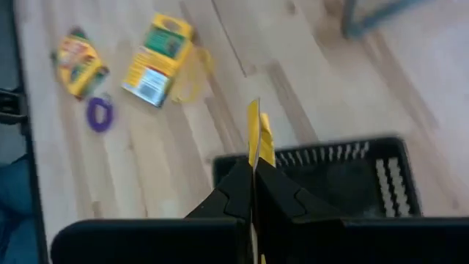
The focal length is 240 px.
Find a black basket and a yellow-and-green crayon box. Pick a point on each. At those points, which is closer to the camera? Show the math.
Black basket: pixel (354, 172), depth ≈ 22.4 cm
Yellow-and-green crayon box: pixel (165, 48), depth ≈ 31.6 cm
Depths: 22.4 < 31.6
Answer: black basket
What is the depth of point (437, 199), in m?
0.203
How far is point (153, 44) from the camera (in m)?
0.324
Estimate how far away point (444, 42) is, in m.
0.220
